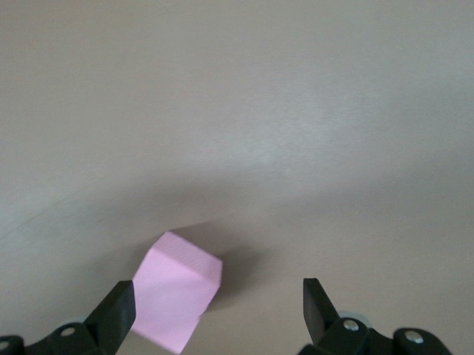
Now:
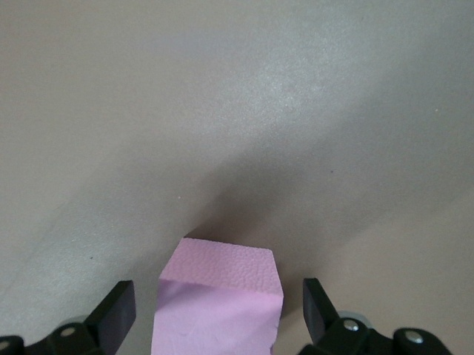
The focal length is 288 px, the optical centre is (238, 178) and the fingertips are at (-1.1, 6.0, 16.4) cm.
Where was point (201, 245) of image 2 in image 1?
[179, 239]
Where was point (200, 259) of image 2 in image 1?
[176, 248]
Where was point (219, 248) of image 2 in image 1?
[190, 246]
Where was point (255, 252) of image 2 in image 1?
[212, 258]
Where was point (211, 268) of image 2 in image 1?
[182, 255]
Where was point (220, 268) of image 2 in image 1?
[187, 257]
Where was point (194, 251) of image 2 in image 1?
[174, 241]
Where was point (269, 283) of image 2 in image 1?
[214, 276]
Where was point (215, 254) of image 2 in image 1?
[186, 248]
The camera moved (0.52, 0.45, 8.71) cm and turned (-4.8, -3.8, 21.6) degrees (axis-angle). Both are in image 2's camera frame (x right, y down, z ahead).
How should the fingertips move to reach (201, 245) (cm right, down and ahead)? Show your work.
Same point in image 1: (179, 239)
Lens distortion: small, but the point shifts too little to triangulate reliably
Depth ≈ 18.2 cm
Right of the camera = (x - centre x) · depth / focal length = (201 - 238) · 18.2 / 288 = -2.3 cm
Down from the camera = (y - centre y) · depth / focal length = (245 - 178) · 18.2 / 288 = 4.2 cm
From the fingertips = (right, down, depth) - fingertips = (-2.3, 4.2, 18.2) - (-1.1, 6.0, 16.4) = (-1.2, -1.8, 1.8) cm
Between the fingers? no
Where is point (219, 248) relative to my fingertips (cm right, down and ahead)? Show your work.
Same point in image 1: (190, 246)
Lens distortion: small
Corrected for the turn = (190, 246) rotated by (4.8, 3.8, -21.6) degrees = (233, 230)
Parallax in y = 230 - 248 = -18 px
Pixels from centre = 230 - 178 = 52 px
Depth = (focal length · move down - pixels from centre · move ahead) / parallax = (288 · 0.45 - 52 · 8.71) / (-18) = (129.6 - 452.92) / (-18) = -323.32 / (-18) = 18.0 cm
Right of the camera = (x - centre x) · depth / focal length = (219 - 238) · 18.0 / 288 = -1.2 cm
Down from the camera = (y - centre y) · depth / focal length = (248 - 178) · 18.0 / 288 = 4.4 cm
From the fingertips = (right, down, depth) - fingertips = (-1.2, 4.4, 18.0) - (-1.1, 6.0, 16.4) = (-0.1, -1.6, 1.6) cm
Between the fingers? no
